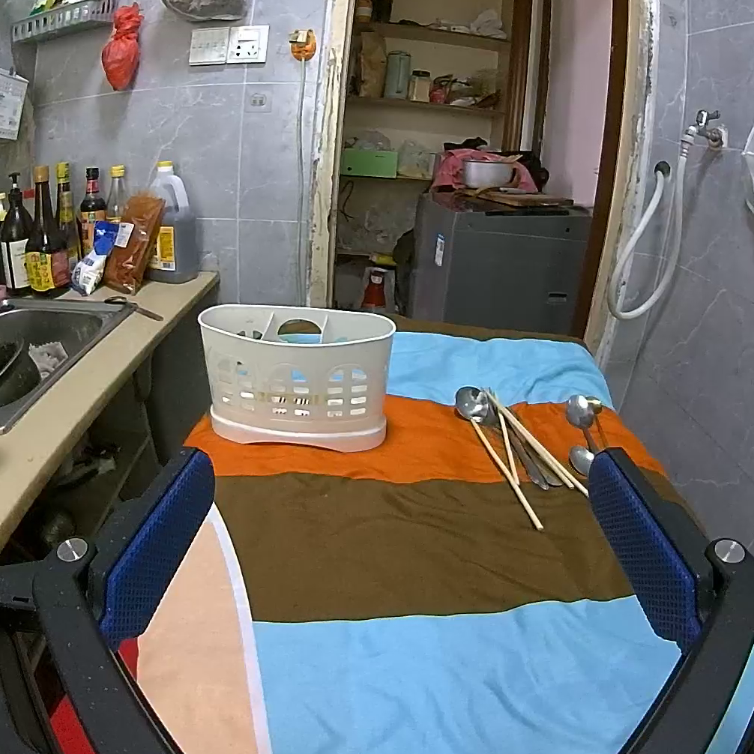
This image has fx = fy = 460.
Input: What's the white slotted utensil caddy at (297,383)'s width? Report lengths in centimeters.
Output: 17.8cm
Input: In this image, which is closer: the steel sink at (72,326) or the table at (395,566)?
Output: The table
Input: What's the depth of the white slotted utensil caddy at (297,383) in this frame? Report lengths in centimeters.
Output: 41.5cm
Input: Range to the metal spoon at (474,405)? Report lengths in centimeters.
Output: 53.6cm
Input: Can you tell how far the grey appliance at (500,259) is from the camera? Report lengths in centimeters.
Output: 140.5cm
